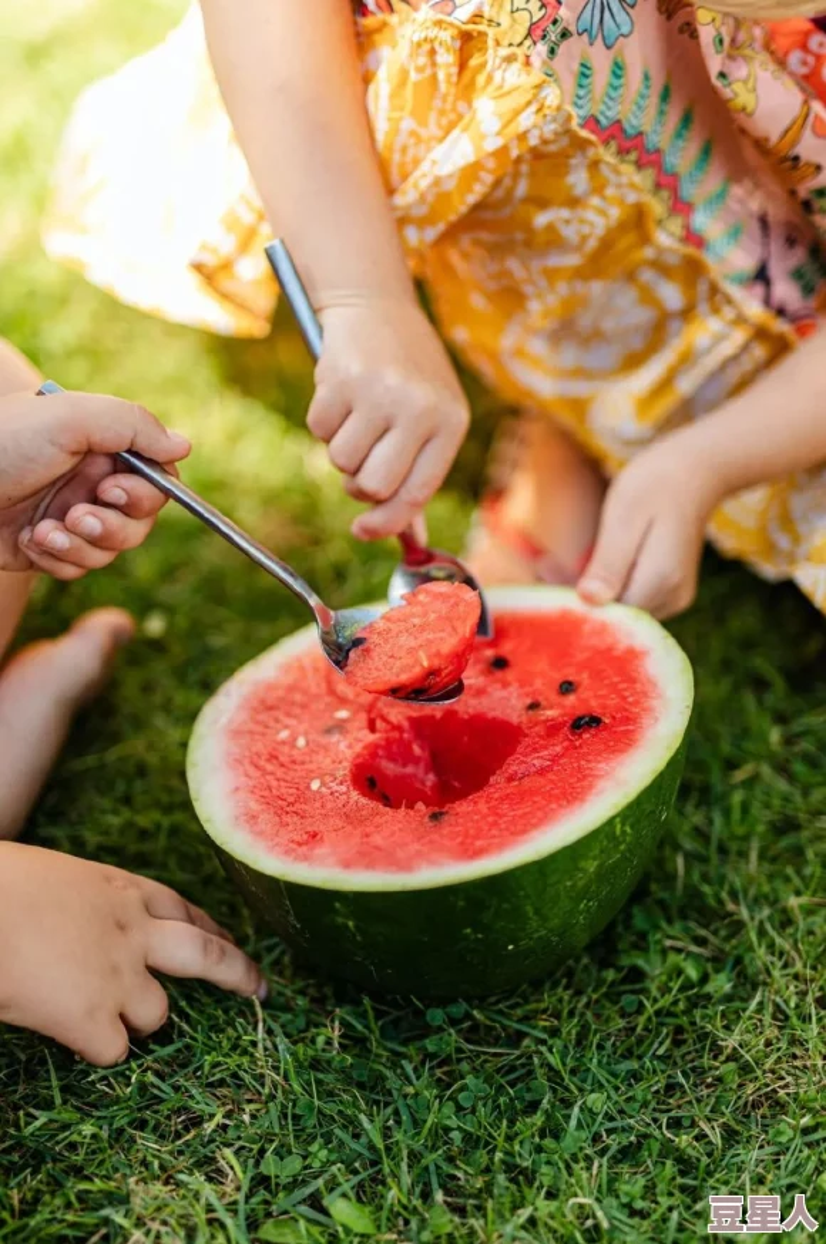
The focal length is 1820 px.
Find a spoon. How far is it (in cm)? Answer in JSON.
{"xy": [267, 560], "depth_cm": 72.1}
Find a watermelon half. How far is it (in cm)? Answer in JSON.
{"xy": [449, 796], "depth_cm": 74.0}
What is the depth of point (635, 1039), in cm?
69.6
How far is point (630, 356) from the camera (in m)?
0.85
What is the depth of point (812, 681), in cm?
87.2
